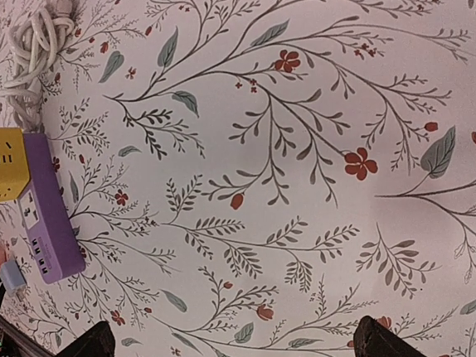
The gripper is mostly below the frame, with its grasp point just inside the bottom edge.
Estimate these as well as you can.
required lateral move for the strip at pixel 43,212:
left
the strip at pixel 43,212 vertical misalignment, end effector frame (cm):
2.6 down
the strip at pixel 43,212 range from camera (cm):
23.1
